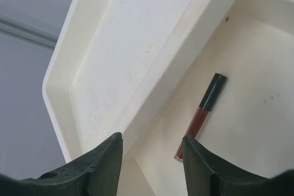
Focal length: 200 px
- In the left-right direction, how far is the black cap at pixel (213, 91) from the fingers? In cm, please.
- Right 6.3 cm.
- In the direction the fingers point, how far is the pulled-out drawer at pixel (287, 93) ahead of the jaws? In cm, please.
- ~3.8 cm.
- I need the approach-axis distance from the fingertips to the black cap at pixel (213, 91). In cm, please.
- ~6.9 cm.
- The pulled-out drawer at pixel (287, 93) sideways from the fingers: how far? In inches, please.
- Right 4.4 in.
